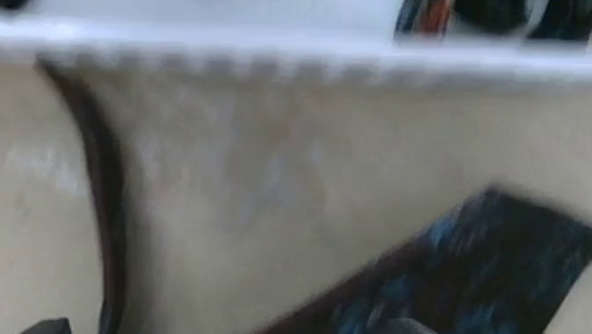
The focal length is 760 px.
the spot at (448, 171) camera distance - 28.1 centimetres
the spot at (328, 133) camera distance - 27.9 centimetres
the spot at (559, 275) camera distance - 28.1 centimetres
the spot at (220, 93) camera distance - 27.6 centimetres
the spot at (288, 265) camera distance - 27.5 centimetres
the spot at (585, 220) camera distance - 28.4 centimetres
